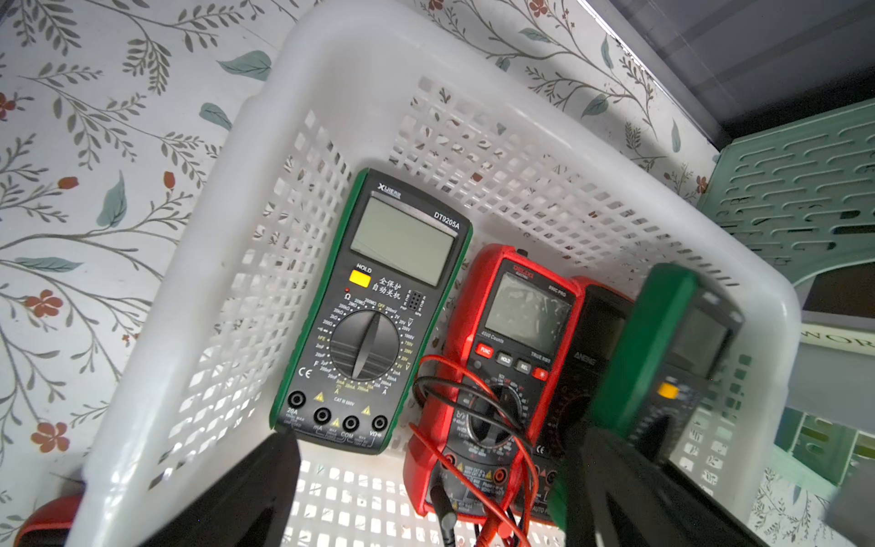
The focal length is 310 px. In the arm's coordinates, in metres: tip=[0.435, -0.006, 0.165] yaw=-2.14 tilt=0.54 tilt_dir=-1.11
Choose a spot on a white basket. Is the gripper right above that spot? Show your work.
White basket: at (378, 94)
Going straight down, the gripper lands at: (386, 352)
Gap right in the image ≈ -0.009 m
Gap up in the image ≈ 0.133 m
Image right, in the arm's axes = (cos(yaw), sin(yaw)) = (cos(-2.14), sin(-2.14)) = (-0.539, -0.842)
Image up, in the arm's axes = (-sin(yaw), cos(yaw)) = (0.842, -0.539)
Move = gap right * image right + gap up * image up = -0.009 * (-0.539, -0.842) + 0.133 * (0.842, -0.539) = (0.117, -0.064) m
Target = tip + move = (0.435, -0.006) + (0.117, -0.064) = (0.552, -0.070) m
Distance to move = sqrt(0.117^2 + (-0.064)^2) = 0.133 m
Lined up (within 0.02 m)? 0.133 >= 0.02, so no
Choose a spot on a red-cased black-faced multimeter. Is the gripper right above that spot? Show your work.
Red-cased black-faced multimeter: at (517, 304)
Going straight down, the gripper lands at: (386, 352)
Gap right in the image ≈ 0.087 m
Gap up in the image ≈ 0.028 m
Image right, in the arm's axes = (cos(yaw), sin(yaw)) = (cos(-2.14), sin(-2.14)) = (-0.539, -0.842)
Image up, in the arm's axes = (-sin(yaw), cos(yaw)) = (0.842, -0.539)
Move = gap right * image right + gap up * image up = 0.087 * (-0.539, -0.842) + 0.028 * (0.842, -0.539) = (-0.023, -0.088) m
Target = tip + move = (0.435, -0.006) + (-0.023, -0.088) = (0.412, -0.094) m
Distance to move = sqrt((-0.023)^2 + (-0.088)^2) = 0.091 m
Lined up (within 0.02 m)? 0.091 >= 0.02, so no
